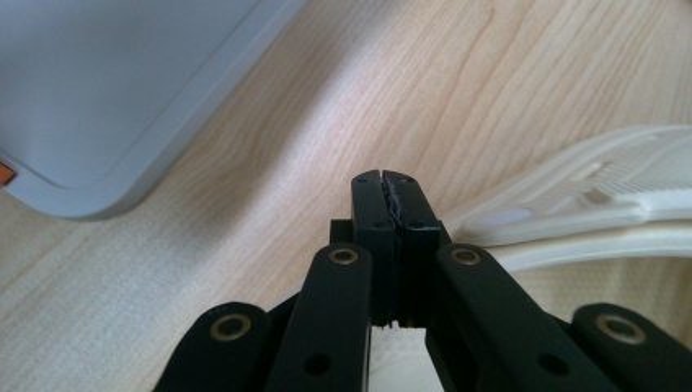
The surface at (59, 232) has a depth from the camera of 126 mm.
From where the picture was taken, the surface at (167, 18) is about 141 mm away.
Seen from the camera, the surface at (296, 234) lies at a depth of 141 mm.
The estimated depth of the surface at (332, 64) from the camera is 158 mm.
Between the surface at (36, 155) and the surface at (382, 59), the one closer to the camera is the surface at (36, 155).
The surface at (181, 193) lies at roughly 136 mm from the camera.
distance from the surface at (382, 59) to the surface at (332, 64) is roughly 24 mm
